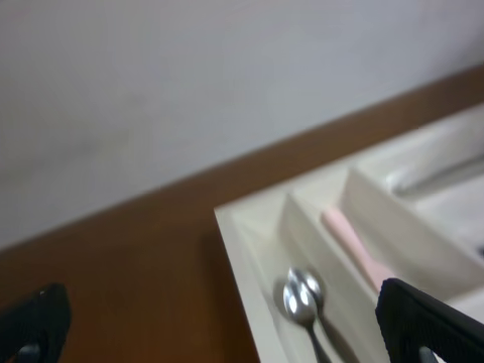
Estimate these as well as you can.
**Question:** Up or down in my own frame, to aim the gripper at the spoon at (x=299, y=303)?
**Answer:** down

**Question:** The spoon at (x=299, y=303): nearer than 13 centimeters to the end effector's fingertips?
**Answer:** no

